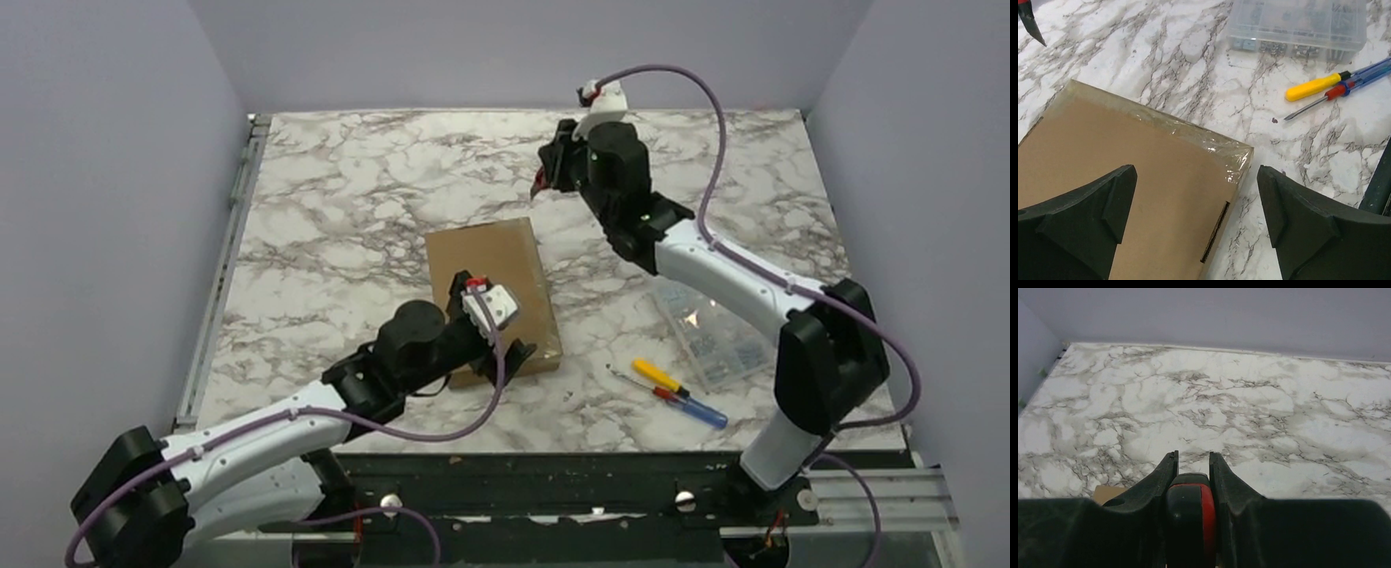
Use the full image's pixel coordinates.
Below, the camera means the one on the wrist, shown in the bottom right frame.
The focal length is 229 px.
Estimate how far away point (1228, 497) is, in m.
0.083
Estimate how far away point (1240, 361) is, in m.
0.484
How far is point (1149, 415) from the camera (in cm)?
46.8
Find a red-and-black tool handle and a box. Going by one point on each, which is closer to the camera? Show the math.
Red-and-black tool handle: pixel (1190, 510), depth ≈ 8.3 cm
Box: pixel (1105, 492), depth ≈ 34.1 cm
Depths: 8.3 < 34.1
Answer: red-and-black tool handle
